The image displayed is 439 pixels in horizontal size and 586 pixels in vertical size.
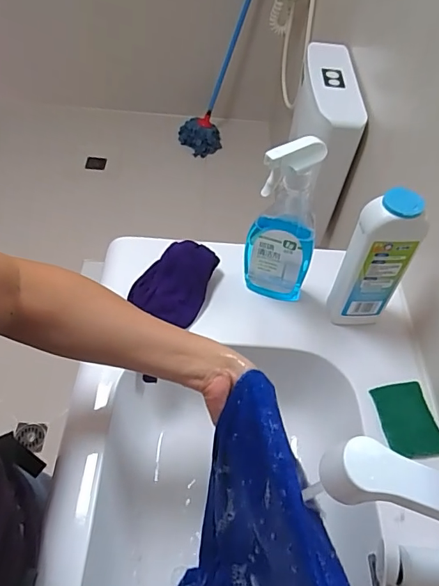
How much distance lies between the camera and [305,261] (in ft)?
2.159

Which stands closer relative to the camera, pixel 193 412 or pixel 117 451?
pixel 117 451

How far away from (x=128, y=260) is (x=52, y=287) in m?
0.348

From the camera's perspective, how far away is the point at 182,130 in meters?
2.334

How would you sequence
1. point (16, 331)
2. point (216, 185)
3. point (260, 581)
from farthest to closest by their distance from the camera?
point (216, 185), point (260, 581), point (16, 331)

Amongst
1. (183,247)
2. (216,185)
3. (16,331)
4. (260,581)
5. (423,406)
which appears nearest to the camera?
(16,331)

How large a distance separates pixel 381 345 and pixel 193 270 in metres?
0.298

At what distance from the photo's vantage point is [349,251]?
0.613 m

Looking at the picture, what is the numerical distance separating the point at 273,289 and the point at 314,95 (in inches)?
22.15

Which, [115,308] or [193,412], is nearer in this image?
[115,308]

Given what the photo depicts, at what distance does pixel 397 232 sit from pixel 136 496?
1.602 feet

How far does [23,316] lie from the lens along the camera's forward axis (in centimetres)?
44.1

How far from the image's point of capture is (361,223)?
1.872 ft

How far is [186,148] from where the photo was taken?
2.346 meters

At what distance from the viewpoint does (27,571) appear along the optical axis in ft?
1.348

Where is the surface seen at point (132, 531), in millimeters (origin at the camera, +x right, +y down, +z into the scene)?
(-114, 314, 603)

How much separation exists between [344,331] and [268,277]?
139 mm

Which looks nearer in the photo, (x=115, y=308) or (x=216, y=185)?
(x=115, y=308)

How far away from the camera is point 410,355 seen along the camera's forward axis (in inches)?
25.74

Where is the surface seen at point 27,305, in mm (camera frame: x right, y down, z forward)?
(-183, 12, 443)

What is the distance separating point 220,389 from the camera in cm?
51.2

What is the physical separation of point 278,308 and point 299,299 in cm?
3.6

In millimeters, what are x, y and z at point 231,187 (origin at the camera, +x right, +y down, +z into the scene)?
(64, -534, 2350)
